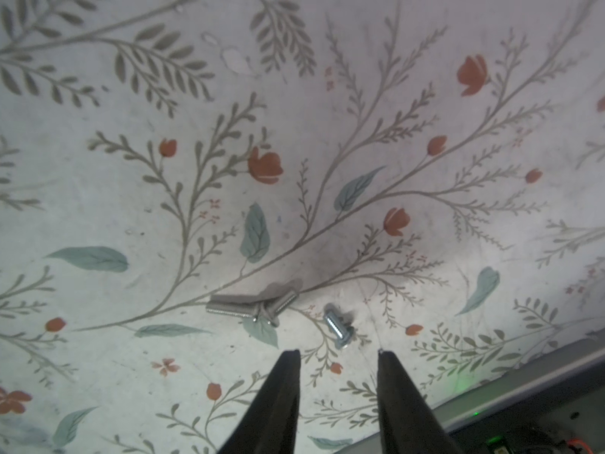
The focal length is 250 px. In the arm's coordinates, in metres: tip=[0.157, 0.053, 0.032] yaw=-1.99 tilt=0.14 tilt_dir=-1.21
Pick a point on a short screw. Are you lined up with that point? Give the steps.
Short screw: pixel (339, 328)
Going straight down, the gripper lands at: (333, 323)
Offset right in the picture ≈ 0.002 m
Offset up in the picture ≈ -0.002 m
Picture right, in the arm's axes = (cos(yaw), sin(yaw)) = (cos(-1.99), sin(-1.99)) = (-0.407, -0.913)
Picture up, in the arm's axes = (-sin(yaw), cos(yaw)) = (0.913, -0.407)
Move = offset right × picture right + offset up × picture up = 0.002 × (-0.407, -0.913) + (-0.002) × (0.913, -0.407) = (-0.003, -0.001) m
Target = tip + move = (0.157, 0.053) + (-0.003, -0.001) = (0.154, 0.052) m
Length of the move = √((-0.003)² + (-0.001)²) = 0.003 m
Lined up (within 0.02 m)? 0.003 < 0.02, so yes
